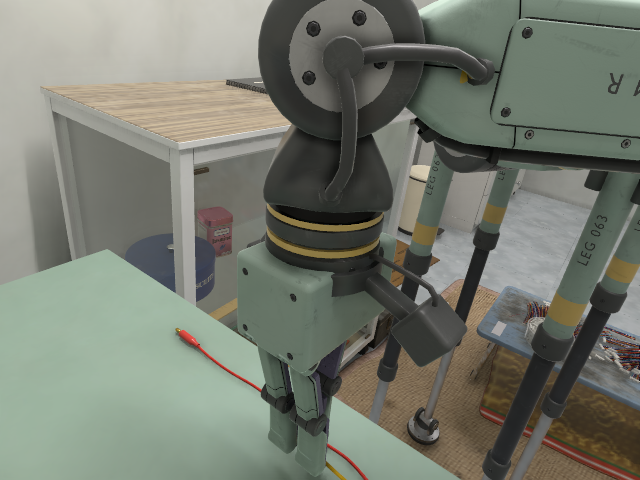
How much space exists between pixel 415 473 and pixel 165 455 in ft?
0.647

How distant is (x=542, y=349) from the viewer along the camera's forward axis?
0.678 metres

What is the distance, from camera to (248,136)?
2.349 feet

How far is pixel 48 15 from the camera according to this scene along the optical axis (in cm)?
88.6

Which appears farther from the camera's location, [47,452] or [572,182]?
[572,182]

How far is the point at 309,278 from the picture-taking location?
8.16 inches

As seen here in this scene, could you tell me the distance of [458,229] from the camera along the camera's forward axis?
2749 millimetres

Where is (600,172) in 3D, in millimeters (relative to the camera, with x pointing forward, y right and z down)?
(577, 373, -90)

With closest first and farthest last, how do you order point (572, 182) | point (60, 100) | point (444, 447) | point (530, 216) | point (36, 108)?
point (60, 100) → point (36, 108) → point (444, 447) → point (530, 216) → point (572, 182)

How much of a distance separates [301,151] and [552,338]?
62.4 centimetres

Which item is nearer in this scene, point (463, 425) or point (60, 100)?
point (60, 100)

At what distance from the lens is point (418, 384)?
1.507 m

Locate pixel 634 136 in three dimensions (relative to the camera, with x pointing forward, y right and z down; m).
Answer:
(0.192, 0.139, -0.046)

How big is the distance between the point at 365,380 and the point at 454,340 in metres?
1.369

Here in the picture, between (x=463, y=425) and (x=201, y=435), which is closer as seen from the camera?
(x=201, y=435)

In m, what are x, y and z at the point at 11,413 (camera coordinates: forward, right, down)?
(0.352, -0.251, 0.141)

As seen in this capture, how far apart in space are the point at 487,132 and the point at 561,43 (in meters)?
0.043

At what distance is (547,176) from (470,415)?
106.54 inches

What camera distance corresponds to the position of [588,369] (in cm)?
129.0

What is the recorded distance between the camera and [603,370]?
1.293 meters

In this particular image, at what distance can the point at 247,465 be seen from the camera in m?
0.336

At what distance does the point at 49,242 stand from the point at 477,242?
102.6 cm

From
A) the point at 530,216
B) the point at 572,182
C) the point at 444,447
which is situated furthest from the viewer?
the point at 572,182
